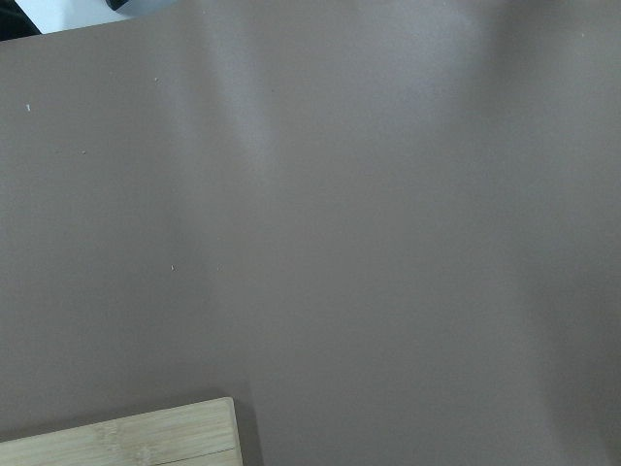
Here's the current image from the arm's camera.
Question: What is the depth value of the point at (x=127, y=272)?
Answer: 35.8 centimeters

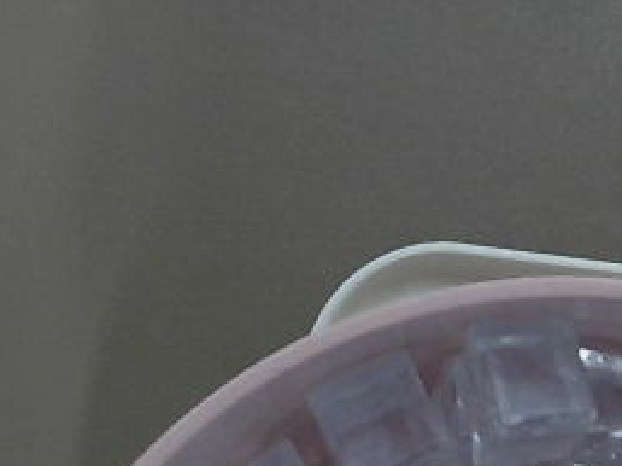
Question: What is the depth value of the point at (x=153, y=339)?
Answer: 29.9 centimeters

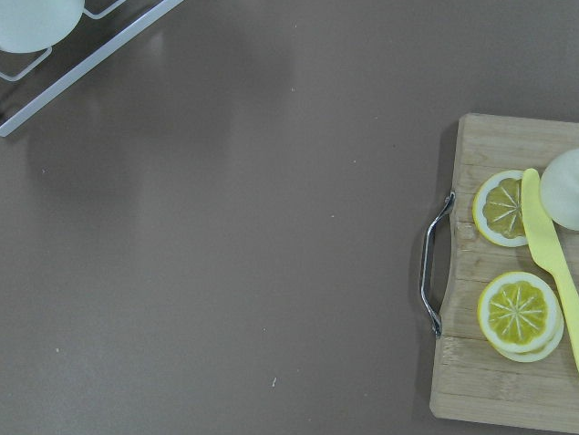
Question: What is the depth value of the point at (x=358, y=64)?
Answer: 34.9 centimeters

